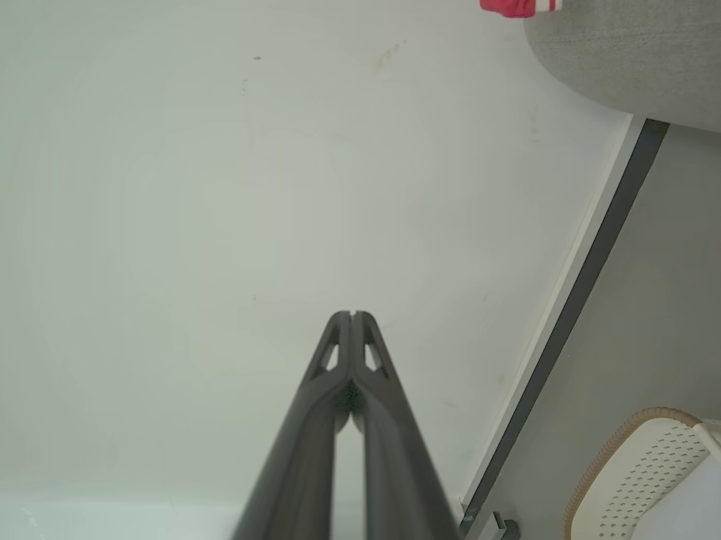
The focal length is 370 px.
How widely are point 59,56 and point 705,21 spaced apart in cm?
62.3

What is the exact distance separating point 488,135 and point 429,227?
15.4cm

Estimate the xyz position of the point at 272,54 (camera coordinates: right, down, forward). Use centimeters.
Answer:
(-11.0, -26.7, 47.2)

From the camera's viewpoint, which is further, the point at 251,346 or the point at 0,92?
the point at 251,346

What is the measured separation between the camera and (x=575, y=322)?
0.702 meters

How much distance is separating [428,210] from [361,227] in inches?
4.20

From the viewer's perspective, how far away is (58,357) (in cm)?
66.0

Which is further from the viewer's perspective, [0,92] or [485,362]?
[485,362]

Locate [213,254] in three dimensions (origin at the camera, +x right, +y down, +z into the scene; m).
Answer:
(-0.237, -0.025, 0.592)

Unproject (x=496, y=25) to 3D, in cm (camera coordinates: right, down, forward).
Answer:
(16.9, -30.5, 47.6)

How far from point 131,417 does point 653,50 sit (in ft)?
3.115

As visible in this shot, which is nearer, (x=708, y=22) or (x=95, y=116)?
(x=708, y=22)

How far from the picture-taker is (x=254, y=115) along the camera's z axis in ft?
1.649

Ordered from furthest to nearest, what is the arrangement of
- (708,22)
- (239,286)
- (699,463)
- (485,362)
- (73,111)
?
(485,362) → (239,286) → (73,111) → (699,463) → (708,22)

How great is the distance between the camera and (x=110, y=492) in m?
0.856

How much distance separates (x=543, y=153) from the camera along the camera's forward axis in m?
0.555

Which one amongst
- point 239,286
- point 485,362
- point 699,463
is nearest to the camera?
point 699,463

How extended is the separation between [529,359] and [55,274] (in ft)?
2.850

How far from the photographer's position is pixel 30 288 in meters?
0.592

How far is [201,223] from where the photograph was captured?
0.567 meters

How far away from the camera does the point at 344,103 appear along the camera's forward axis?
19.88 inches

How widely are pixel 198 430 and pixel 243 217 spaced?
20.05 inches

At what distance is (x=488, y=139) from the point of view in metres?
0.539
